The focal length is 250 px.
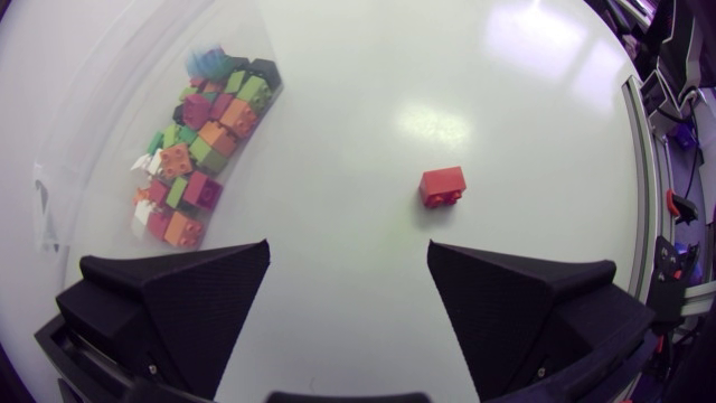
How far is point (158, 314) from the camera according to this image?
0.129ft

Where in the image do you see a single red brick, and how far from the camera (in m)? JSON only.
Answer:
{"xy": [443, 186], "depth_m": 0.184}

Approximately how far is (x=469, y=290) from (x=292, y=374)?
19.7 cm

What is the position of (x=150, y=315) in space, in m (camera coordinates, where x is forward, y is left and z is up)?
(0.037, 0.043, -0.029)

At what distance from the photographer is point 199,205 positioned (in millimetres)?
217

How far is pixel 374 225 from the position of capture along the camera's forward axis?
213mm

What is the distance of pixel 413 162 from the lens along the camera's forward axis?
0.226 meters

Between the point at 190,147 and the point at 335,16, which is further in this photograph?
the point at 335,16

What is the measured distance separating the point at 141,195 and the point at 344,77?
237 millimetres

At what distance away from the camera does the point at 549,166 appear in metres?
0.201

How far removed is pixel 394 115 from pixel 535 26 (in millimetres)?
323

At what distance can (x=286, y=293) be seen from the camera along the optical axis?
8.04 inches

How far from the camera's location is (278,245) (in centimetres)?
22.0

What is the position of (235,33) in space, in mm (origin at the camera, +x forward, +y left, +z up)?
(173, 95, 127)

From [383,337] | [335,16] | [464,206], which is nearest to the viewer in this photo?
[383,337]

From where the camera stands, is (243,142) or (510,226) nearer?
(510,226)

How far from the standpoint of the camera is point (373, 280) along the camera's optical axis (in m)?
0.198

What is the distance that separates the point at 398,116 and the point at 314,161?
3.72 inches
